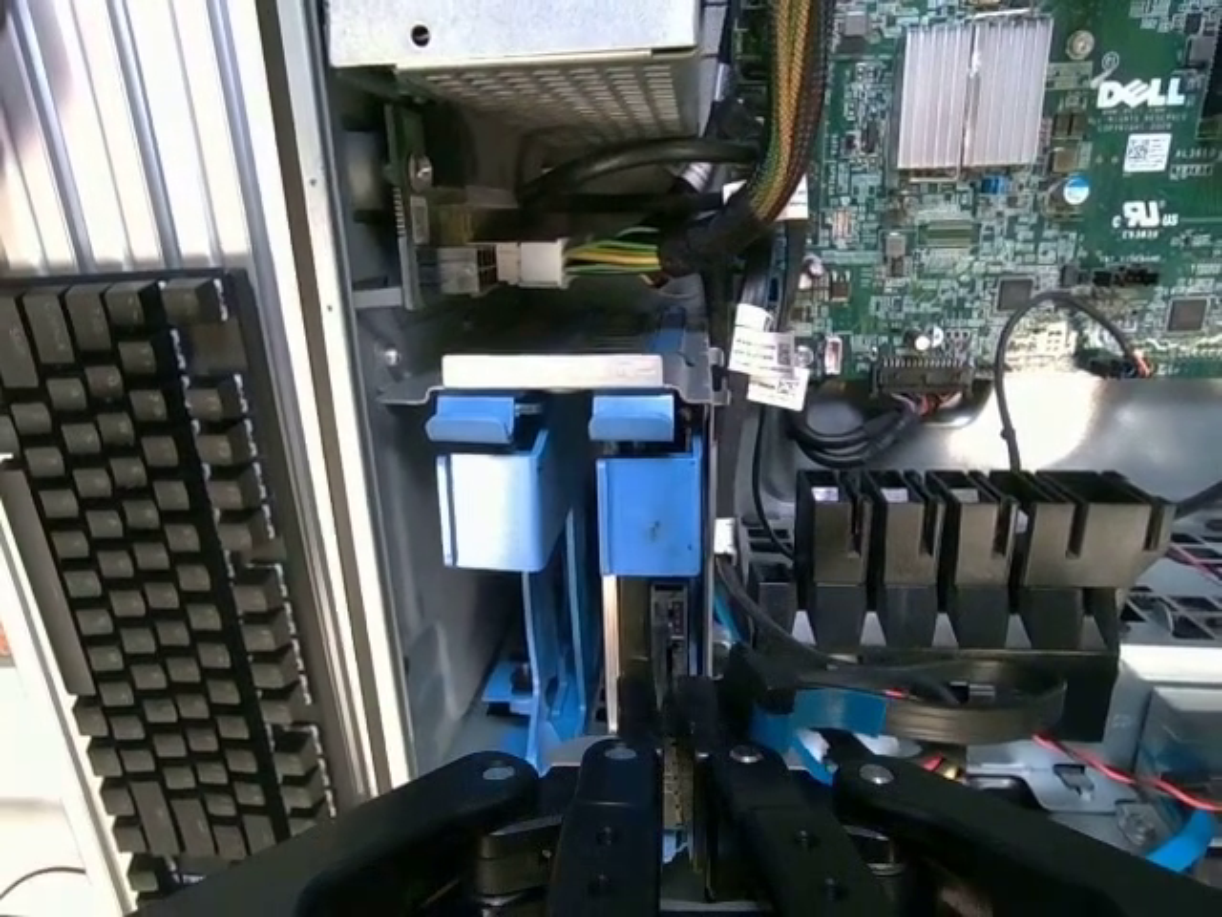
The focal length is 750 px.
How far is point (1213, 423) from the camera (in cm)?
28.3
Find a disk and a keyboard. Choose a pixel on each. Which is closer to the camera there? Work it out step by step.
Disk: at (650, 512), depth ≈ 15.8 cm
Keyboard: at (174, 575), depth ≈ 33.3 cm
Compare the depths: 15.8 < 33.3
Closer: disk
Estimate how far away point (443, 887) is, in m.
0.094
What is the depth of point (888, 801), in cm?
9.3
